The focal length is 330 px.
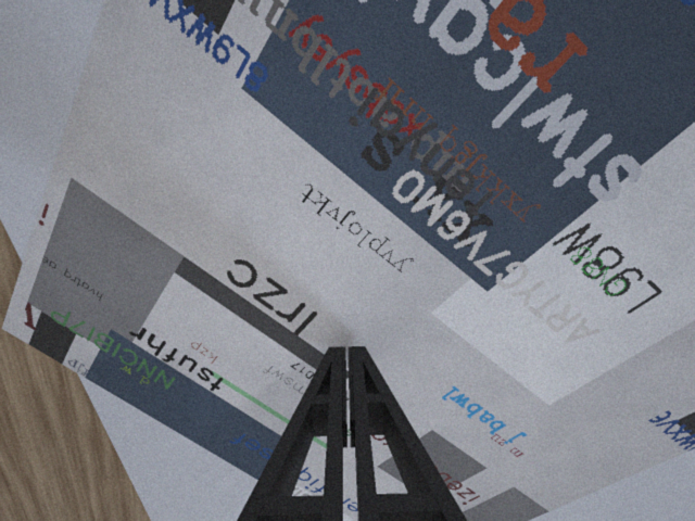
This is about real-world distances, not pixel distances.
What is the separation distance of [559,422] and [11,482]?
10.71 inches

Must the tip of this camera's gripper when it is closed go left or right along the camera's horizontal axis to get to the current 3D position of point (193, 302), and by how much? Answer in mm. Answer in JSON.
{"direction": "left", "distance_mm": 51}

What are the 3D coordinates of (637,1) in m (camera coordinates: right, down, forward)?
(0.056, -0.050, 0.064)

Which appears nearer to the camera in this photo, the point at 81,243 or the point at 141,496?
the point at 81,243

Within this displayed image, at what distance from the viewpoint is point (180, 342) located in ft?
0.383

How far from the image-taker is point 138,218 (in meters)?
0.098

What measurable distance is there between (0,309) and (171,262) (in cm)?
8.1

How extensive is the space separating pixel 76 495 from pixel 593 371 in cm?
25.0

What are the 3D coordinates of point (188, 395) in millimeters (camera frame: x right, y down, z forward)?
(-62, 53, 128)

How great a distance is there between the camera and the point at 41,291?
0.378 feet

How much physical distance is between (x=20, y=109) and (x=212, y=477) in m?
0.155

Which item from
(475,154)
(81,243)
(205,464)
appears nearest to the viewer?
(475,154)

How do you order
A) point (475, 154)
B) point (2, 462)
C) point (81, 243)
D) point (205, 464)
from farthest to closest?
point (2, 462) > point (205, 464) > point (81, 243) > point (475, 154)

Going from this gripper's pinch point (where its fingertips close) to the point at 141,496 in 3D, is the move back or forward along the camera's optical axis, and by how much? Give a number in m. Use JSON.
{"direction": "forward", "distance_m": 0.059}

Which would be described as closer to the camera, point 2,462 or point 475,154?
point 475,154

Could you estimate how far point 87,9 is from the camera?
7.7 cm

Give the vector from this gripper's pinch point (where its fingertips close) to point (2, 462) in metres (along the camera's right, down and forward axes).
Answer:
(-0.180, 0.074, 0.066)

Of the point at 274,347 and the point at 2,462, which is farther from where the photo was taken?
the point at 2,462

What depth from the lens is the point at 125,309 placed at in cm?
11.4

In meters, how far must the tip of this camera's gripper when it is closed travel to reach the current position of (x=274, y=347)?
0.026

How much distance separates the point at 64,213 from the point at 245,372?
0.077 meters

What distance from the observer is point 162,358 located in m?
0.121

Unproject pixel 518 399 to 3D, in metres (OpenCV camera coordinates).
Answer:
(0.056, 0.046, 0.108)

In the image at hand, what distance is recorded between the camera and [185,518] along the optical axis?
16.8 centimetres

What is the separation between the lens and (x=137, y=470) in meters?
0.155

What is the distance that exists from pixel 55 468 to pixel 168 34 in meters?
0.212

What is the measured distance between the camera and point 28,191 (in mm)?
99
